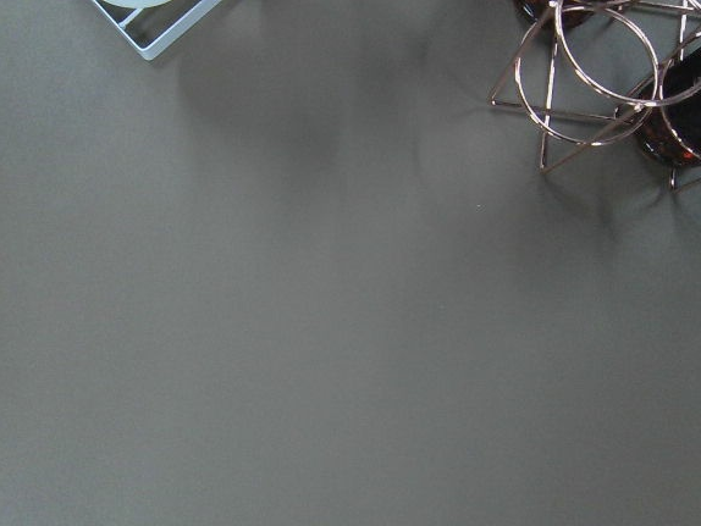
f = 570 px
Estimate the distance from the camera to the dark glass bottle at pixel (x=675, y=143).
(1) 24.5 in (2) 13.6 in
2
